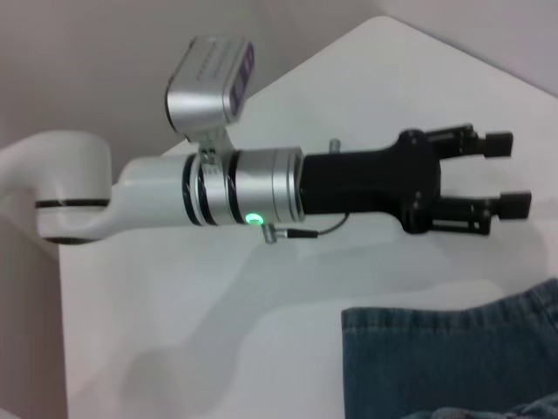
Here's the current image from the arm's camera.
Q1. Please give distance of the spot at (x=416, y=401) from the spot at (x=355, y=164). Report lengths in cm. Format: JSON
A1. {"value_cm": 18.3}

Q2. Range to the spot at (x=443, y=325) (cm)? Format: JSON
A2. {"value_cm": 42.4}

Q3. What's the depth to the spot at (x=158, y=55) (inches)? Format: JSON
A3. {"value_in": 41.5}

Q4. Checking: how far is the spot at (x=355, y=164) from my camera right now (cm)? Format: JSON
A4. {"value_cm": 35.3}

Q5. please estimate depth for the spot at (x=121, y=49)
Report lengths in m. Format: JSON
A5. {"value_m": 1.014}

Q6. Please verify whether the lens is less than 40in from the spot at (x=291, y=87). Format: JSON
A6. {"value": true}

